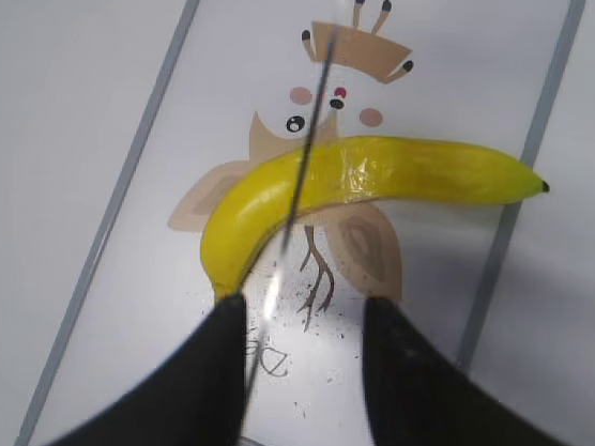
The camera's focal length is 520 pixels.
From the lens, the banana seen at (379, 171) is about 27 centimetres away.
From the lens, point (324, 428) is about 29 centimetres away.
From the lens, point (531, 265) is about 29 centimetres away.
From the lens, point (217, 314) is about 11 centimetres away.
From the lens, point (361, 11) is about 30 centimetres away.
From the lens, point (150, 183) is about 31 centimetres away.
